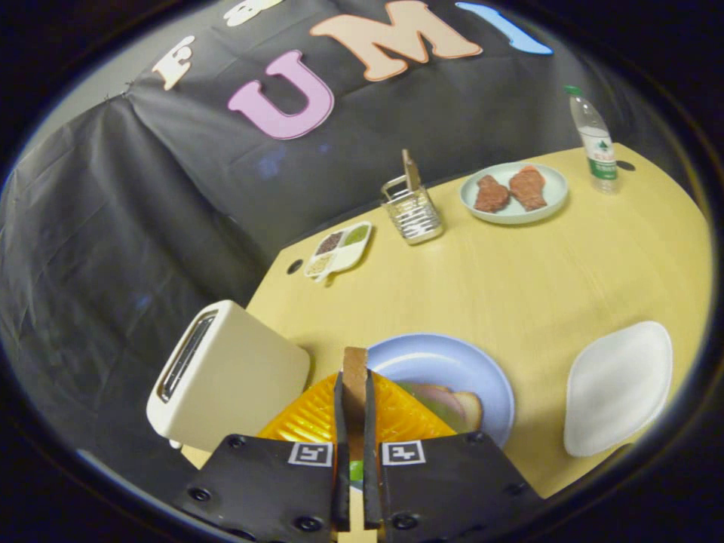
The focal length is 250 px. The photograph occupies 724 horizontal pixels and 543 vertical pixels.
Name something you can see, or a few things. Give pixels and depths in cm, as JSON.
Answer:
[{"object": "blue plate", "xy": [449, 363], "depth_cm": 22.2}, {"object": "bread slice", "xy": [354, 367], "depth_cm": 13.1}, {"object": "greens", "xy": [446, 412], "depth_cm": 16.8}]

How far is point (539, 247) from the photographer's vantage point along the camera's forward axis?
274 millimetres

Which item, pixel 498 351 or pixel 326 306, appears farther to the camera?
pixel 326 306

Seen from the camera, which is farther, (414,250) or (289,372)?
(414,250)

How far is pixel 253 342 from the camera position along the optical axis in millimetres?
257

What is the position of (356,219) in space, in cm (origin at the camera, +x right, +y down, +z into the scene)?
(-1.4, -15.6, 63.9)

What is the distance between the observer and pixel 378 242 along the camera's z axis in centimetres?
49.6

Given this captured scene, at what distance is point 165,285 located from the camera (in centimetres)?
61.8

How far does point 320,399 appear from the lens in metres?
0.106

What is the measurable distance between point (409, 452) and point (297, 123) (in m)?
0.776

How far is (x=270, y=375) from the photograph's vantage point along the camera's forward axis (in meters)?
0.257

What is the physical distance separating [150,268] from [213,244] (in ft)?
0.891

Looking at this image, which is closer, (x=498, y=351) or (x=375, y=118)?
(x=498, y=351)

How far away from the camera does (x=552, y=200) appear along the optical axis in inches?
11.69

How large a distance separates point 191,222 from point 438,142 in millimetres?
859

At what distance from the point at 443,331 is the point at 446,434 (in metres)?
0.212

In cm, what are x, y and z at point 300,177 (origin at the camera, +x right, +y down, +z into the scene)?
(-18.7, -33.4, 69.7)

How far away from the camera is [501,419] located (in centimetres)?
14.4
